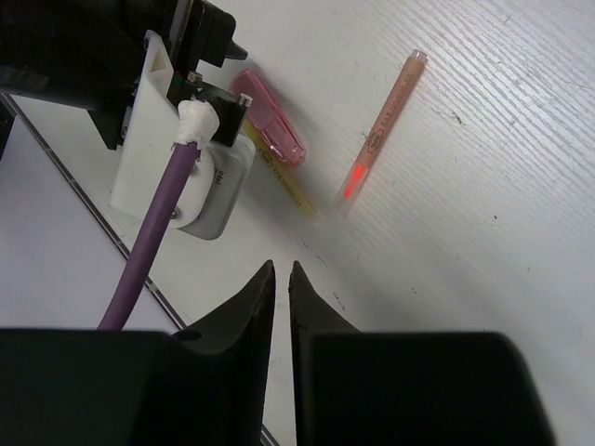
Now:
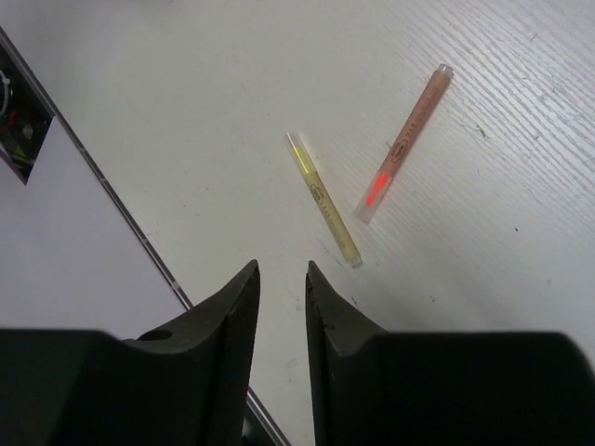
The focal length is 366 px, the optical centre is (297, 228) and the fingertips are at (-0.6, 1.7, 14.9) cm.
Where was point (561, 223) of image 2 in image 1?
[540, 209]
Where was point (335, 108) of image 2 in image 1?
[308, 98]
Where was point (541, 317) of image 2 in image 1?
[522, 305]
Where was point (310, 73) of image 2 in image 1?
[281, 63]
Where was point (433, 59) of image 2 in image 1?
[407, 44]
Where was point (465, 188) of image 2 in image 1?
[443, 176]
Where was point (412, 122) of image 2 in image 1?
[387, 111]
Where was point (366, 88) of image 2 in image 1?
[340, 77]
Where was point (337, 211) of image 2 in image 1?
[312, 205]
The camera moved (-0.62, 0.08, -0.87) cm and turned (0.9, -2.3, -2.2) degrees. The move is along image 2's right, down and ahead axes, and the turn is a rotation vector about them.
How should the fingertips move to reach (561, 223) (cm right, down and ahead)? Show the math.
In image 1: (540, 209)
Lens distortion: small
Without the rotation = (540, 209) rotated by (-0.9, 2.3, 2.2) degrees = (562, 224)
Disparity in x = 562 - 561 = 1 px, too small to triangulate
Estimated depth: about 22.0 cm
Right of the camera: about 16.2 cm
Down from the camera: about -0.3 cm
Offset = (right, down, depth) - fingertips = (16.2, -0.3, 22.0) - (-0.6, 1.7, 14.9) = (16.8, -2.0, 7.1) cm
Between the fingers? no
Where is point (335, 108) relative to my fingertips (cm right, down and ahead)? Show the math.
In image 1: (308, 98)
Lens distortion: small
Without the rotation = (308, 98) rotated by (-0.9, 2.3, 2.2) degrees = (327, 105)
Disparity in x = 327 - 335 = -8 px, too small to triangulate
Estimated depth: about 28.3 cm
Right of the camera = (x - centre x) * depth / focal length = (335 - 297) * 28.3 / 366 = 2.9 cm
Down from the camera = (y - centre y) * depth / focal length = (108 - 228) * 28.3 / 366 = -9.3 cm
Offset = (right, down, depth) - fingertips = (2.9, -9.3, 28.3) - (-0.6, 1.7, 14.9) = (3.5, -11.0, 13.4) cm
Between the fingers? no
